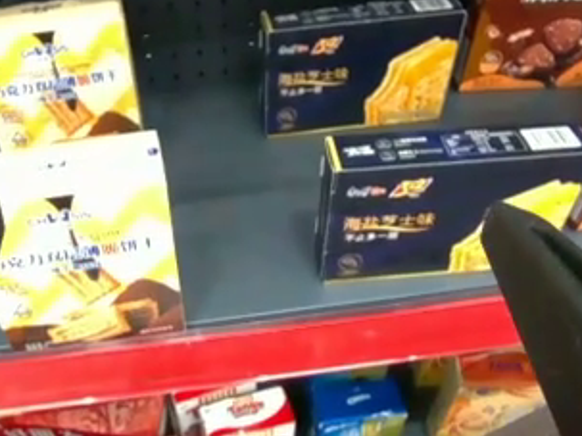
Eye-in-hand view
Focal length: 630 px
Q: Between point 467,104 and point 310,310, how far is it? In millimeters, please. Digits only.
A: 279
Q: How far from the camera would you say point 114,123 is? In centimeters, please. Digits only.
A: 47.8
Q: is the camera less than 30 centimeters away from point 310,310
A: no
